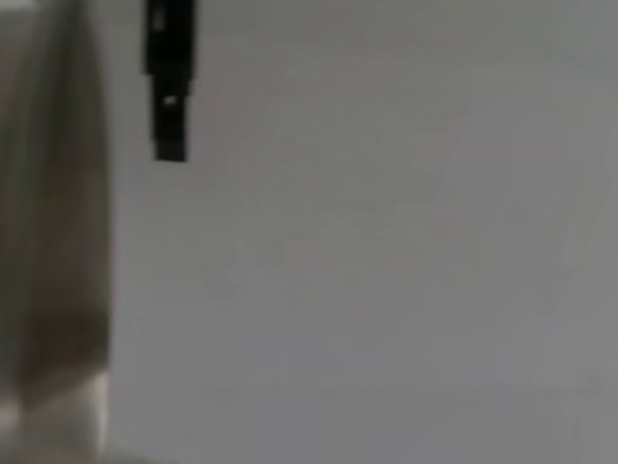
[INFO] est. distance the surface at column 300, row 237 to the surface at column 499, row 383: 221 mm.
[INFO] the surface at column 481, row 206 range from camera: 692 mm.
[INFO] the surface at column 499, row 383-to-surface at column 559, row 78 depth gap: 116 mm.
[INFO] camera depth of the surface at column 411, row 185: 690 mm.
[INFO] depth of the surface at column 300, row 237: 659 mm.
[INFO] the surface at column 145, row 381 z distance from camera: 597 mm.
